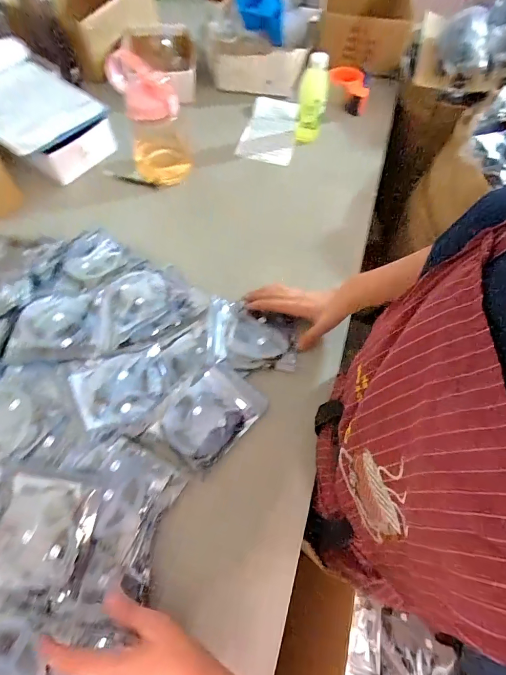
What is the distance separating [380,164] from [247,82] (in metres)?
0.411

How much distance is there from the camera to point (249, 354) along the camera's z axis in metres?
0.533

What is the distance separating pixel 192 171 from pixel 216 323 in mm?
404

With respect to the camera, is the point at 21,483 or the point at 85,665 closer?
the point at 85,665

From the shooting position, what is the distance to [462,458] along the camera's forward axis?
0.197 meters

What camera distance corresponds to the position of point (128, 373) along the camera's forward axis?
49.5 cm

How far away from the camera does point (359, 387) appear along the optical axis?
13.32 inches

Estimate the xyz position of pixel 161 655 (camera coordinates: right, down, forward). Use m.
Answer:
(-0.089, 0.306, 0.322)

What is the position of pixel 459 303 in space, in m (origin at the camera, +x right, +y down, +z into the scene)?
(0.136, -0.022, 0.221)

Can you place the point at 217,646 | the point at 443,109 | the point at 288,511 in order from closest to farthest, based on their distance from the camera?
the point at 217,646 < the point at 288,511 < the point at 443,109

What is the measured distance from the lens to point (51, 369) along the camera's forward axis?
481mm

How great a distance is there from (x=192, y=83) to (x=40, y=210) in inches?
19.20

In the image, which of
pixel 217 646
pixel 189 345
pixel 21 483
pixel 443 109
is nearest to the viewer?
pixel 217 646

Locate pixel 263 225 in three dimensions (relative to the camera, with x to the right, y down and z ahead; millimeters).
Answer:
(28, -295, 877)

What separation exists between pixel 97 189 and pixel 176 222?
179 mm

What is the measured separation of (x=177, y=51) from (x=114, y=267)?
0.713 metres

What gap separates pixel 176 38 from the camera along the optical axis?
0.936 meters

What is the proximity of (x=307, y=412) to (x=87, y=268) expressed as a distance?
0.459m

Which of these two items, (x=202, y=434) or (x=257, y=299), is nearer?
(x=202, y=434)

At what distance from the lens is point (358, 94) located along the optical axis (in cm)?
82.9

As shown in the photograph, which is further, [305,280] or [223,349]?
[305,280]

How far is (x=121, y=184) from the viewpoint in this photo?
733 millimetres

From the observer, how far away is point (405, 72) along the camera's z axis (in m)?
0.888
